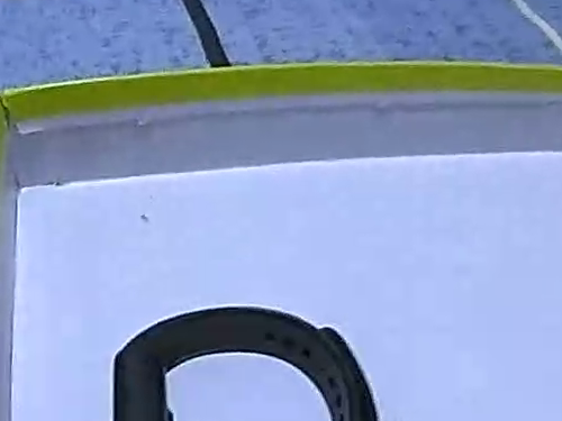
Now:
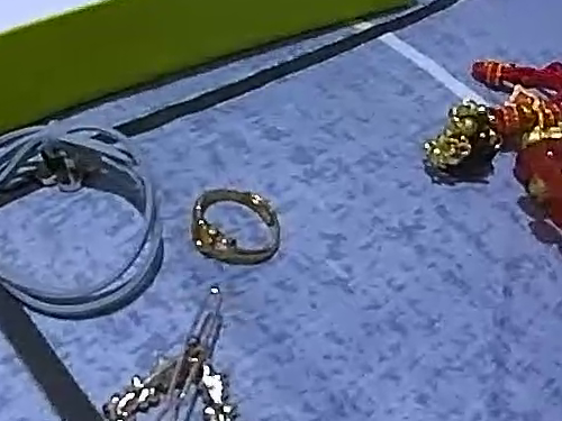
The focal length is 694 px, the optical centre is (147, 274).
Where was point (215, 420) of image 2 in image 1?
out of view
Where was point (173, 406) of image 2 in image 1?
out of view
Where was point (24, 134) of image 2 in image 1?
out of view
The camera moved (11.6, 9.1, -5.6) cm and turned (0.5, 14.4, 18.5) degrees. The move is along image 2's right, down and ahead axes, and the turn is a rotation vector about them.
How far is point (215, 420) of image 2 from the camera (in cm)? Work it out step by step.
Match in image 1: out of view, so can't triangulate
Depth by eye ≈ 13.0 cm
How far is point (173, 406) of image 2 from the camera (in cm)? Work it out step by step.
Match in image 1: out of view, so can't triangulate
Depth by eye ≈ 13.2 cm
